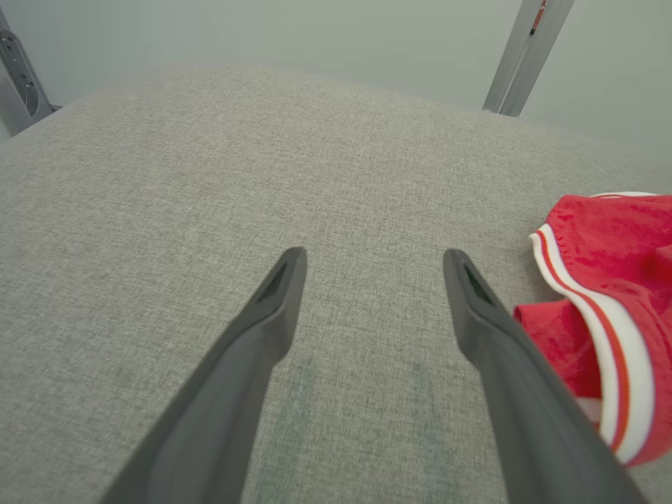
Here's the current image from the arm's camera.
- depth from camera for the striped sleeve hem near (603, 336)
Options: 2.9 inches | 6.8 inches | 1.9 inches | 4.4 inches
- 4.4 inches
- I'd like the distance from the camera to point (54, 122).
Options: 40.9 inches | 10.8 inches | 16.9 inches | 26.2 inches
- 10.8 inches
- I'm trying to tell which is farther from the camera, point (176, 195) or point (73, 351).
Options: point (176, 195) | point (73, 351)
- point (176, 195)
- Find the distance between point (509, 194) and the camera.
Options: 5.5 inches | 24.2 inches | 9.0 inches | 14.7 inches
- 9.0 inches
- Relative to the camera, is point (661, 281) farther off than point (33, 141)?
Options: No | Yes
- No
